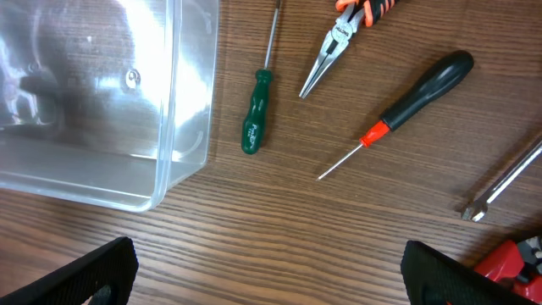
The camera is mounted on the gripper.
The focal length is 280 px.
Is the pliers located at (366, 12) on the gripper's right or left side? right
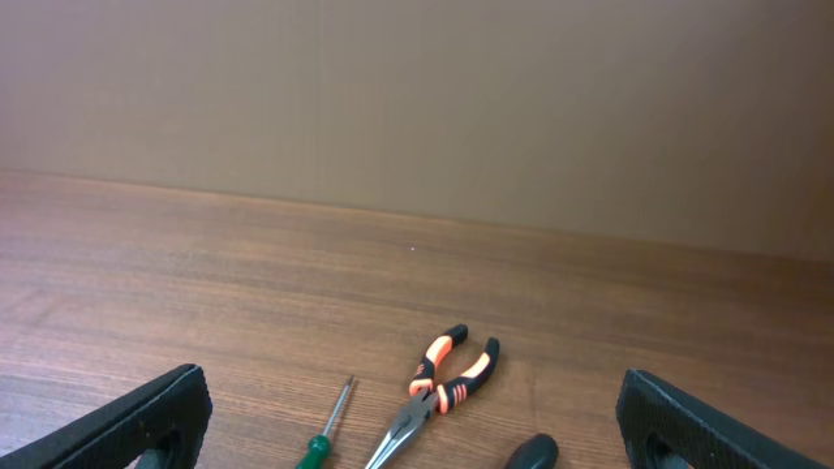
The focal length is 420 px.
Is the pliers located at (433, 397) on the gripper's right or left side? right
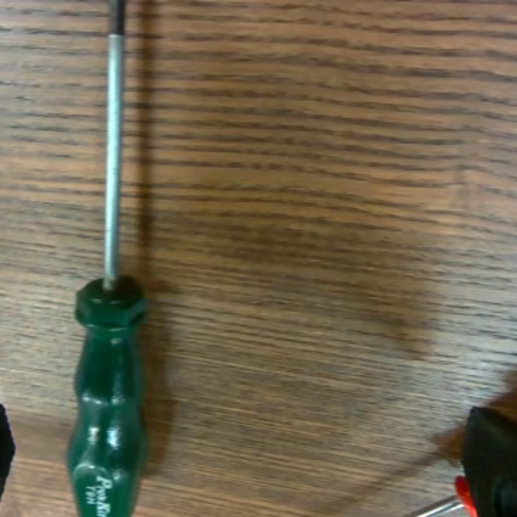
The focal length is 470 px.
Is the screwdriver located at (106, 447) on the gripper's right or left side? left
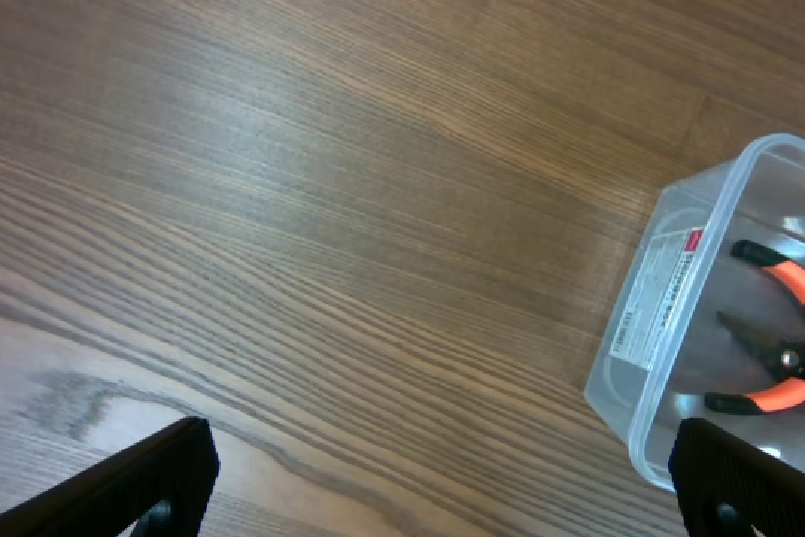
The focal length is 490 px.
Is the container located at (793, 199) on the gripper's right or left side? right
